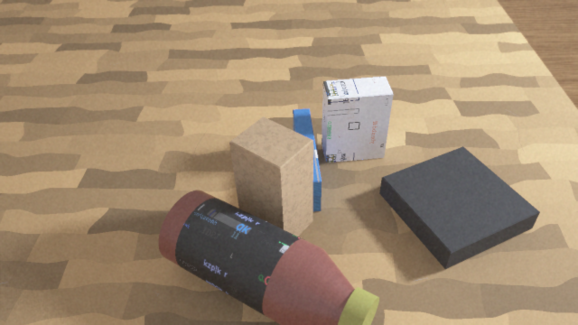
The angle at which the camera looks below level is 43°.
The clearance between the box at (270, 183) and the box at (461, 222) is 62 mm.
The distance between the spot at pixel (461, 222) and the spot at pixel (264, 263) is 150 mm.
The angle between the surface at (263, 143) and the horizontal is 0°.
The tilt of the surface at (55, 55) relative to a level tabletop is 0°.
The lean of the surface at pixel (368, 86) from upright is 90°.
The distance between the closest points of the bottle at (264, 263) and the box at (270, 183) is 7 mm.
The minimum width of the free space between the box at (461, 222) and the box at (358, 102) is 35 mm.
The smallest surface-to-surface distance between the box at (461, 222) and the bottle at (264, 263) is 68 mm.
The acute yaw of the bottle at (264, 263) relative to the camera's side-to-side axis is 32°.
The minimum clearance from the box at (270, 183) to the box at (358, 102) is 61 mm.
